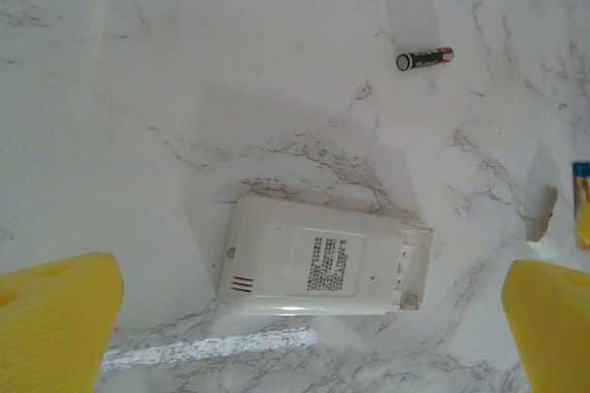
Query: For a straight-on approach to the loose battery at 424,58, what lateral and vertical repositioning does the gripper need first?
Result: 66 millimetres to the right, 12 millimetres up
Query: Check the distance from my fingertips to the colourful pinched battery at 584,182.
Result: 153 millimetres
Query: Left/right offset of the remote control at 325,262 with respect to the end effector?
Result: 6 millimetres to the right
